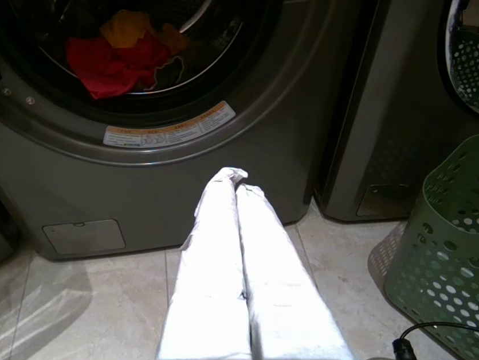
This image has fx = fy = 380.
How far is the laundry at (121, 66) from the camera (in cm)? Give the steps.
Physical size ≈ 17.7 cm
Opposite edges: (70, 69), (163, 64)
Apparent size = √((163 - 70)² + (69 - 64)²) = 93 px
Depth = focal length × physical size / apparent size = 380 × 17.7 / 93 = 72.3 cm
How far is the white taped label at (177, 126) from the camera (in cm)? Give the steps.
Physical size ≈ 23.6 cm
Opposite edges: (104, 143), (235, 114)
Apparent size = √((235 - 104)² + (143 - 114)²) = 134 px
Depth = focal length × physical size / apparent size = 380 × 23.6 / 134 = 66.9 cm
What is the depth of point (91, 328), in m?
0.779
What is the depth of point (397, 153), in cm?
73.9
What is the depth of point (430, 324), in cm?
69.1
